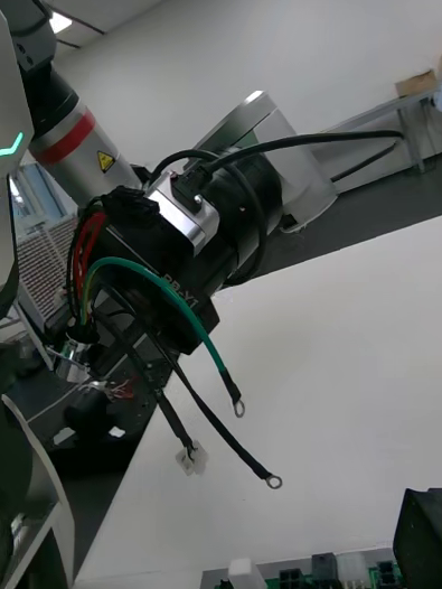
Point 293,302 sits 3 feet from the camera.
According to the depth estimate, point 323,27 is 14 feet from the camera.
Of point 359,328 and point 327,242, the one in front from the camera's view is point 359,328.
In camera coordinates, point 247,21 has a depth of 14 feet.
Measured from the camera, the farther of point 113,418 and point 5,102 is point 113,418.
